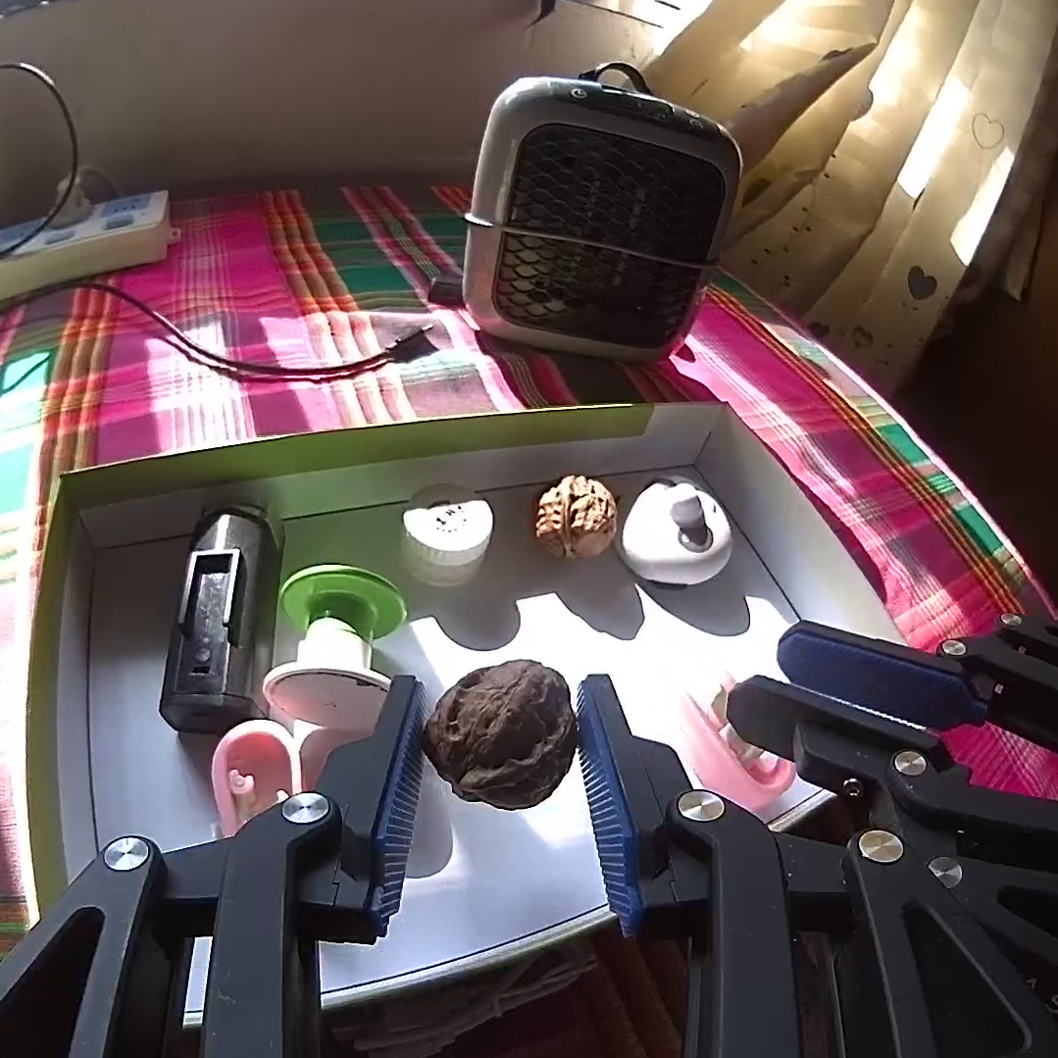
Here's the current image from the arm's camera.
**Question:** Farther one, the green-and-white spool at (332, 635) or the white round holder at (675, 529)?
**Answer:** Looks like the white round holder.

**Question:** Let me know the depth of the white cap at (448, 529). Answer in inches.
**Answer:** Depth: 7 in.

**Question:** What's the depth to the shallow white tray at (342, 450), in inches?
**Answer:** 7 in from the camera.

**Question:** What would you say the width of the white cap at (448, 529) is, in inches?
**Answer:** 1 in, roughly.

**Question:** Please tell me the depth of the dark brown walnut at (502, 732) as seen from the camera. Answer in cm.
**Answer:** Its depth is about 10 cm.

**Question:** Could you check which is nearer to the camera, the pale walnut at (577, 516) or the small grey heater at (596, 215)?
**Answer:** Going with the pale walnut.

